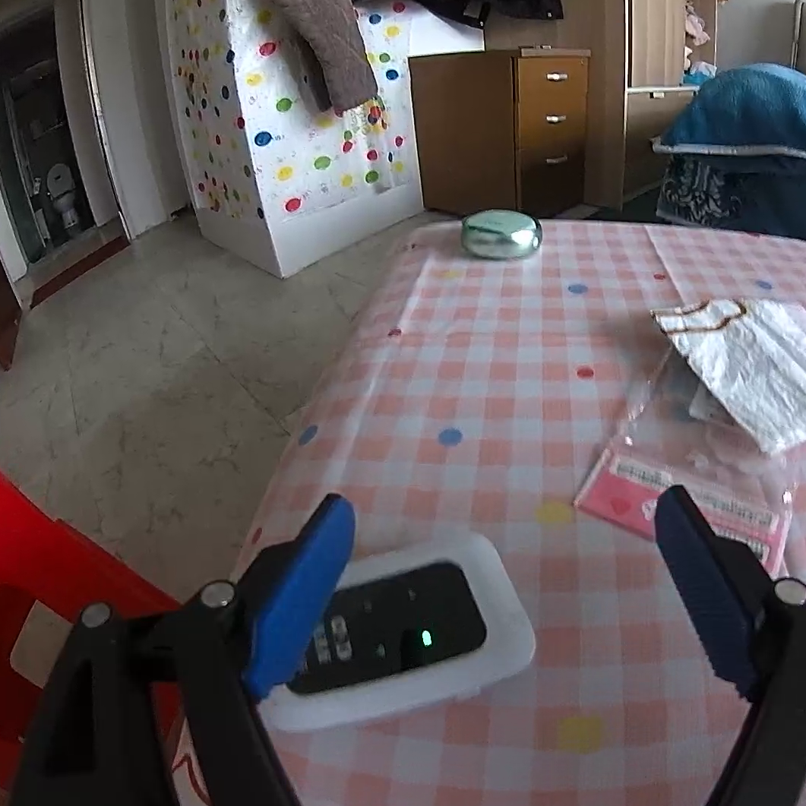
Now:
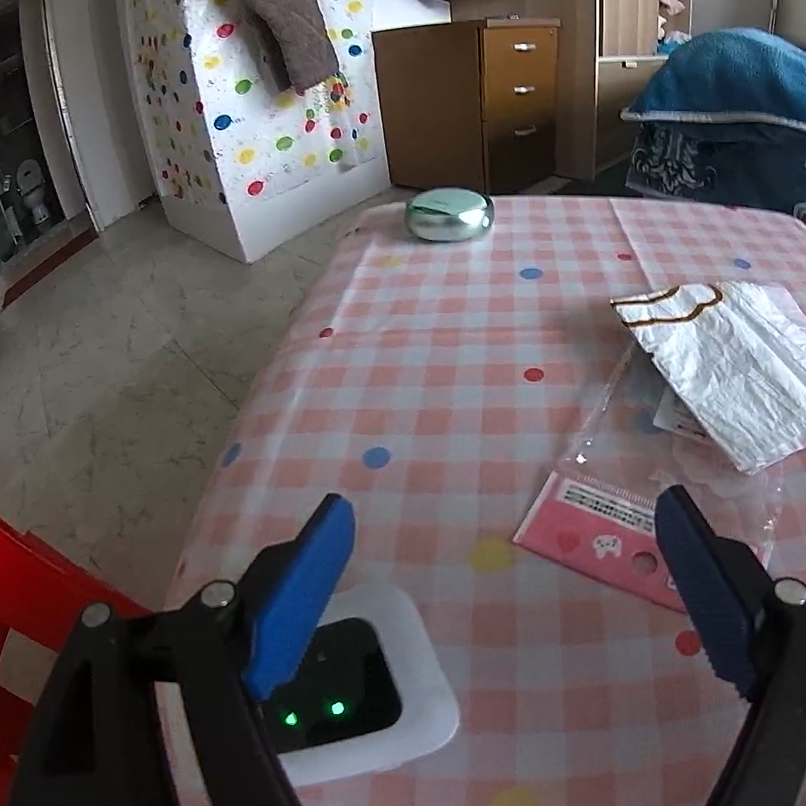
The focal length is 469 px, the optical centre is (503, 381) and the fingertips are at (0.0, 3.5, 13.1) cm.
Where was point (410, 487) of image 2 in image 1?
[481, 460]
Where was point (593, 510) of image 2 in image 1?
[641, 481]
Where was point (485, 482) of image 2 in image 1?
[547, 457]
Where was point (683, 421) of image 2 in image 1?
[714, 412]
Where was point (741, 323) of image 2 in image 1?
[762, 333]
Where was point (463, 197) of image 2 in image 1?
[513, 218]
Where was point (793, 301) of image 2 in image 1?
out of view
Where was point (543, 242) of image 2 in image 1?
[586, 262]
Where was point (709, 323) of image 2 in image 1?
[735, 333]
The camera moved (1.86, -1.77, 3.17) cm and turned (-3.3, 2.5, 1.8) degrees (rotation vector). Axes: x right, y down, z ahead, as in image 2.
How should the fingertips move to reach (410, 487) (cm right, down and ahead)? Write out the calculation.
In image 1: (481, 460)
Lens distortion: small
Corrected for the turn = (481, 460) rotated by (3.3, -2.5, -1.8) degrees = (463, 434)
Shift in x = 463 - 410 = 53 px
Pixels from centre = 463 - 503 = -40 px
Depth = (focal length · move right - pixels from centre · move ahead) / shift = (469 · 1.86 - (-40) · 3.17) / 53 = (872.34 - (-126.8)) / 53 = 999.14 / 53 = 18.9 cm
Right of the camera ≈ -3.9 cm
Down from the camera ≈ 4.4 cm
From the fingertips = (right, down, depth) - fingertips = (-3.9, 4.4, 18.9) - (0.0, 3.5, 13.1) = (-3.9, 0.9, 5.8) cm
Is that point where the fingertips would close? no
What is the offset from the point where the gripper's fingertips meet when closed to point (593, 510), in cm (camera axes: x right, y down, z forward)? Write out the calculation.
In image 1: (641, 481)
Lens distortion: small
Corrected for the turn = (641, 481) rotated by (3.3, -2.5, -1.8) degrees = (620, 448)
Shift in y = 448 - 510 = -62 px
Pixels from centre = 448 - 381 = 67 px
Depth = (focal length · move down - pixels from centre · move ahead) / shift = (469 · (-1.77) - 67 · 3.17) / (-62) = (-830.13 - 212.39) / (-62) = -1042.52 / (-62) = 16.8 cm
Right of the camera ≈ 3.4 cm
Down from the camera ≈ 4.8 cm
From the fingertips = (right, down, depth) - fingertips = (3.4, 4.8, 16.8) - (0.0, 3.5, 13.1) = (3.4, 1.3, 3.7) cm
Is that point where the fingertips would close? no
